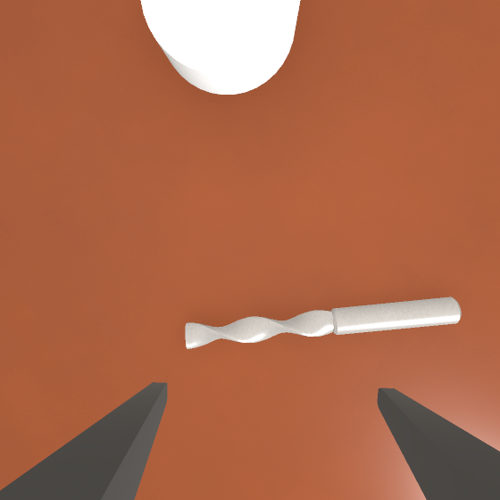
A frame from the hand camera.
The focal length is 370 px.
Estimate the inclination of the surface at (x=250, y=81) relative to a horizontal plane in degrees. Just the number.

90

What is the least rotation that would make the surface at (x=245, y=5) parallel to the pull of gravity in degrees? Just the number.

90

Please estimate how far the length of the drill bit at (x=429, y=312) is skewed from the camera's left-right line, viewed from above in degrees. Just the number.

6

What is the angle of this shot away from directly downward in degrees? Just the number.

7

